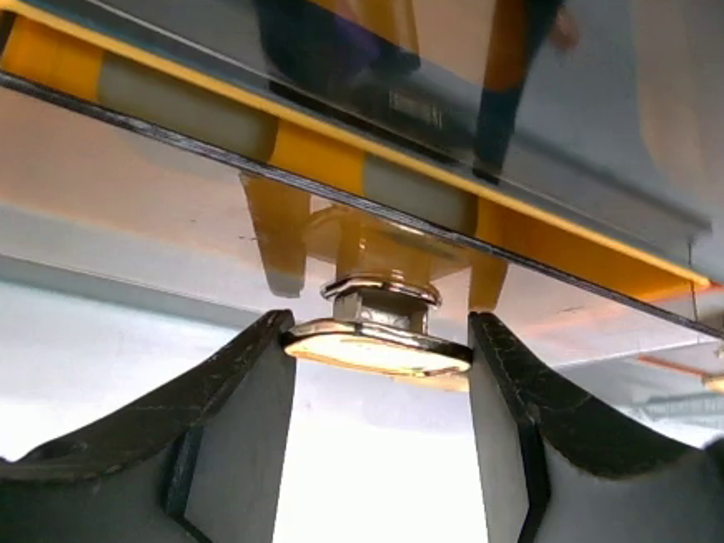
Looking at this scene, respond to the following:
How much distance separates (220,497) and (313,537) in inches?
6.75

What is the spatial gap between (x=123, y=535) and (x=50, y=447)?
1.9cm

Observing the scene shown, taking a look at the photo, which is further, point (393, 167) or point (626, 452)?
point (393, 167)

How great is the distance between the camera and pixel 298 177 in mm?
123

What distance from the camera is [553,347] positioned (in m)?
0.207

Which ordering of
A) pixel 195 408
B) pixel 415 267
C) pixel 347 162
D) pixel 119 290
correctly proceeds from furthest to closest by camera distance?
pixel 119 290 → pixel 415 267 → pixel 347 162 → pixel 195 408

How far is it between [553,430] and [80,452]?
0.054 meters

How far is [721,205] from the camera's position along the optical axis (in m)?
0.129

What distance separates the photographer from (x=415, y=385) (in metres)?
0.292

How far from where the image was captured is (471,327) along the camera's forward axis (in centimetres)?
14.3

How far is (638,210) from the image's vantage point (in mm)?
133

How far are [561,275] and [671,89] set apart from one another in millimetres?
66

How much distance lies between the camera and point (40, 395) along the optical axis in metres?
0.215

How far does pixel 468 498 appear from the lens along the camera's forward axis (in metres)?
0.295

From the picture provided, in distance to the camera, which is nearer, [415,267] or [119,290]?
[415,267]

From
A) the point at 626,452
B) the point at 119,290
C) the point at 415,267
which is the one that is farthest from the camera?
the point at 119,290

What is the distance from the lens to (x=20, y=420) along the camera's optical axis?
0.211m

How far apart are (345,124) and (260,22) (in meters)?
0.025

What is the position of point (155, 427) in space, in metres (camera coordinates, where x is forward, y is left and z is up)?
(0.084, 0.026, -0.020)

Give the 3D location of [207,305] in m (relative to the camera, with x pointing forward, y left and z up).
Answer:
(0.236, 0.055, -0.012)

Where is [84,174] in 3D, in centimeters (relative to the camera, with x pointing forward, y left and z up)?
(12.6, 5.3, 1.9)

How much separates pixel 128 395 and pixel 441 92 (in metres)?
0.171

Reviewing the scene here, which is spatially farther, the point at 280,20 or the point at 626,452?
the point at 280,20
